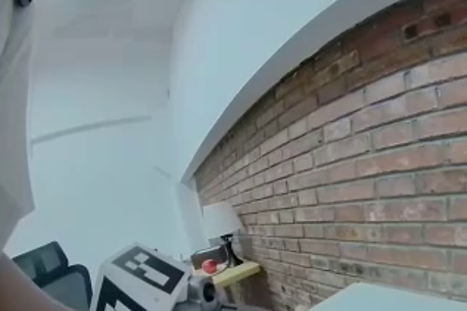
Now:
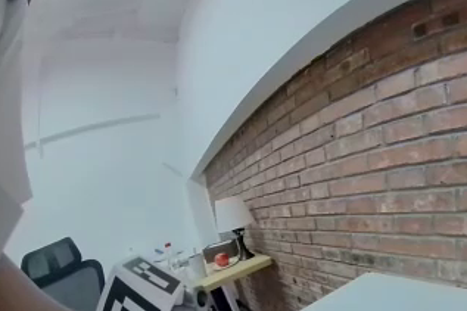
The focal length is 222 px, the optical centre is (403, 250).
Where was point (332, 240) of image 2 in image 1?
[320, 249]
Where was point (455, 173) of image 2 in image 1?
[446, 181]
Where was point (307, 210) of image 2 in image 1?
[294, 216]
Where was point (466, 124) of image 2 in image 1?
[457, 130]
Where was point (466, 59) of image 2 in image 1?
[458, 62]
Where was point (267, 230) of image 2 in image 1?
[255, 237]
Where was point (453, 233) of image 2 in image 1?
[444, 243]
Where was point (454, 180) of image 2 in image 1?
[445, 188]
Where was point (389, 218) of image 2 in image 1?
[378, 227]
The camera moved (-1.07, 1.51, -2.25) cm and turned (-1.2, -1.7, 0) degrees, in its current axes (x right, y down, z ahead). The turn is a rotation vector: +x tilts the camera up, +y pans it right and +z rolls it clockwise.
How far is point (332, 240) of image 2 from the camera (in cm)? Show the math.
Match in image 1: (320, 249)
Lens distortion: small
Corrected for the turn = (320, 249) rotated by (1.2, 1.7, 0) degrees = (327, 244)
Parallax in x = 327 - 332 = -5 px, too small to triangulate
Depth by eye ≈ 76.2 cm
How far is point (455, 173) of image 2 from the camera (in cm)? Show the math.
Match in image 1: (446, 181)
Lens distortion: small
Corrected for the turn = (446, 181) rotated by (1.2, 1.7, 0) degrees = (453, 175)
Parallax in x = 453 - 455 = -2 px, too small to triangulate
Depth by eye ≈ 45.7 cm
